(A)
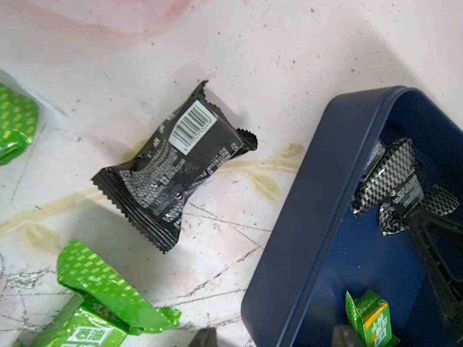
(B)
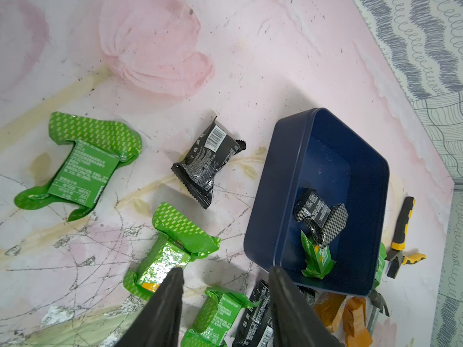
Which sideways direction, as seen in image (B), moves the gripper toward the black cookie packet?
Right

